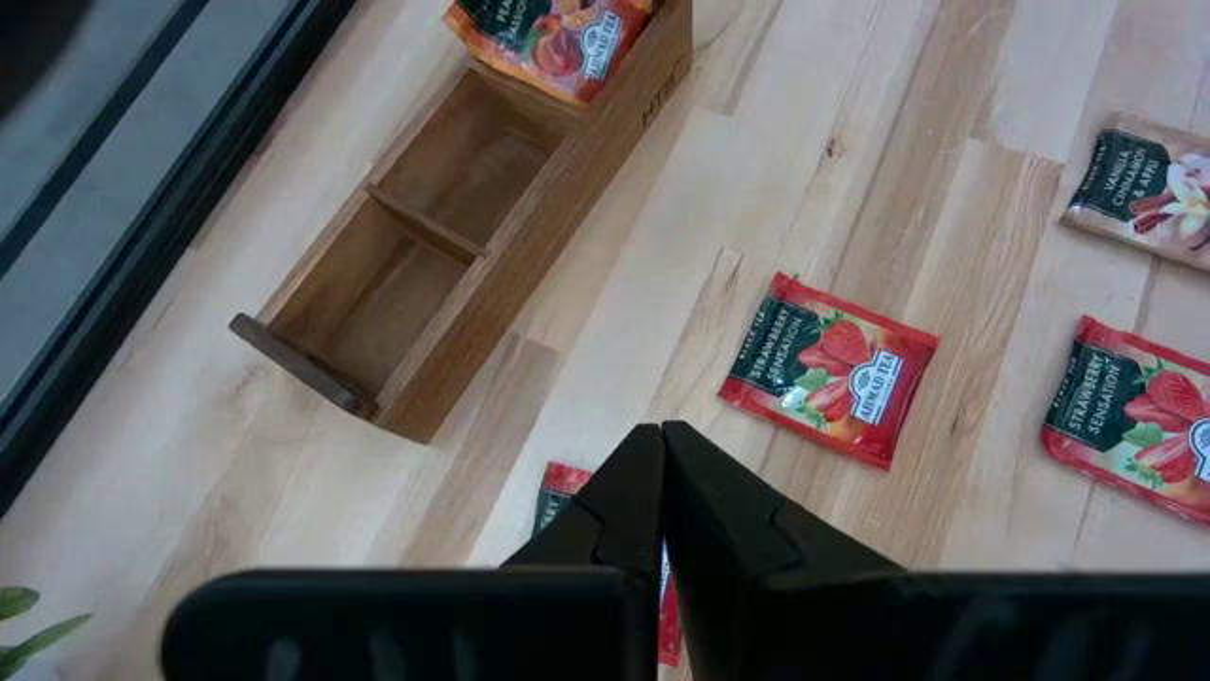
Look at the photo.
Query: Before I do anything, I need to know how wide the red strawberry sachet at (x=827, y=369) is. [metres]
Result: 0.073m
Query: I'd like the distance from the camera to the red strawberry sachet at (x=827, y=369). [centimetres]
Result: 26.6cm
